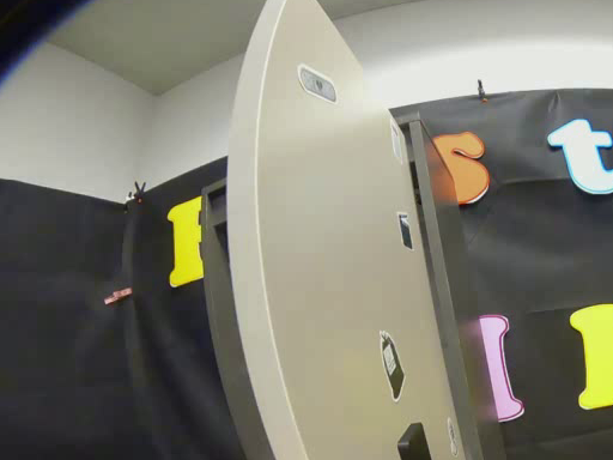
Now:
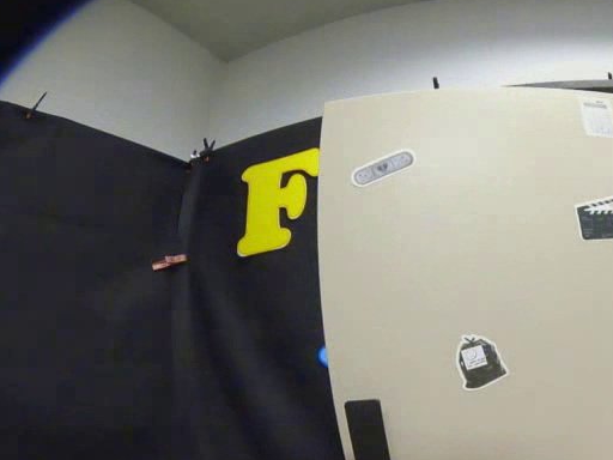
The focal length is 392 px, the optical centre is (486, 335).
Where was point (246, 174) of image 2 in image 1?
[171, 214]
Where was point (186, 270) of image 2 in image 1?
[132, 301]
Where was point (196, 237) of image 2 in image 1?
[137, 272]
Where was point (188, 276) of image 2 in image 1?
[134, 306]
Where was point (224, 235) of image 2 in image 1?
[158, 269]
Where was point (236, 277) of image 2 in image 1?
[171, 305]
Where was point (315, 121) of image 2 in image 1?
[224, 160]
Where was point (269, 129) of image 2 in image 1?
[189, 170]
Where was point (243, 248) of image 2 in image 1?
[174, 280]
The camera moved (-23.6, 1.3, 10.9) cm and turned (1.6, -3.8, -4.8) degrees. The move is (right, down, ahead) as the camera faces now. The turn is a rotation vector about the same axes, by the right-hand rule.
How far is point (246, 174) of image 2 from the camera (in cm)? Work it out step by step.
In image 1: (171, 214)
Lens distortion: too large to triangulate
Depth ≈ 89.0 cm
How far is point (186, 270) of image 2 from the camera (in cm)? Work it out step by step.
In image 1: (132, 301)
Lens distortion: too large to triangulate
Depth ≈ 85.5 cm
